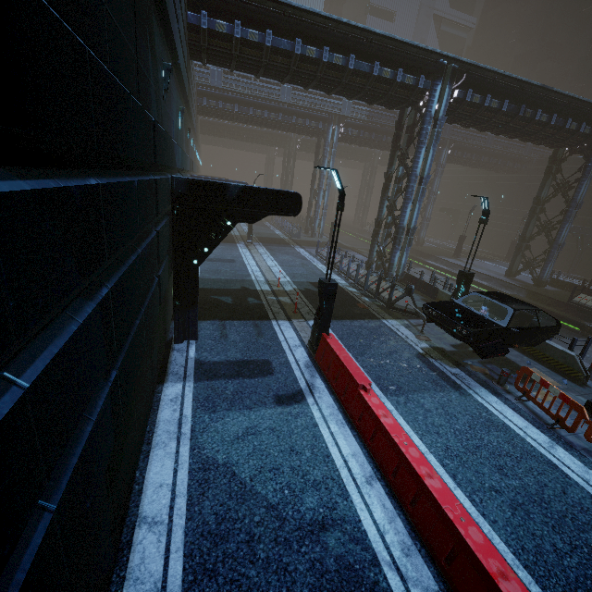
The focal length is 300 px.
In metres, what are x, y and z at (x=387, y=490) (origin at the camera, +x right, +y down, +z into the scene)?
(1.72, 3.67, 5.57)

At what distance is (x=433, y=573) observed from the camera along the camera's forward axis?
442 cm

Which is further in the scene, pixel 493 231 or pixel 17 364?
pixel 493 231

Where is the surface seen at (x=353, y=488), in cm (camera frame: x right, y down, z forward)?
(107, 358, 550)

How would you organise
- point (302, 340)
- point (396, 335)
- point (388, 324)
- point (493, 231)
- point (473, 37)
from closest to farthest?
point (302, 340), point (396, 335), point (388, 324), point (493, 231), point (473, 37)

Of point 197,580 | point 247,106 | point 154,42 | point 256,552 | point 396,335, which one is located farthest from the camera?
point 247,106

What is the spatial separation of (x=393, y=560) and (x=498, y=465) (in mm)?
3506

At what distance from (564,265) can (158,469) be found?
1704 inches

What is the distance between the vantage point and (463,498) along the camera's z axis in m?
5.60

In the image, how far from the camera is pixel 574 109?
59.6 feet

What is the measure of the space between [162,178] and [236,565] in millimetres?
6849

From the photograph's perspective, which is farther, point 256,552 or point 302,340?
point 302,340

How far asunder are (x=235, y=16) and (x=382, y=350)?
14817 mm

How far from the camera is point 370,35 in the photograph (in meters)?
13.9

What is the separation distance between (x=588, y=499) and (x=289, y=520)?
605 cm

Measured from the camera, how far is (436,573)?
4.41m

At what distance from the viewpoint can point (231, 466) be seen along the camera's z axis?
5.61m

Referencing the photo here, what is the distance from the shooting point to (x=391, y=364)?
9781 millimetres

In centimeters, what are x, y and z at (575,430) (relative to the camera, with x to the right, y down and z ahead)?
(691, 332, 730)

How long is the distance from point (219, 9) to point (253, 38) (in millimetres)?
1576

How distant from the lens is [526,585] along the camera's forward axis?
14.5 feet

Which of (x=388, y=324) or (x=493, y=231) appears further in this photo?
(x=493, y=231)

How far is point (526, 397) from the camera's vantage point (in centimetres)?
866
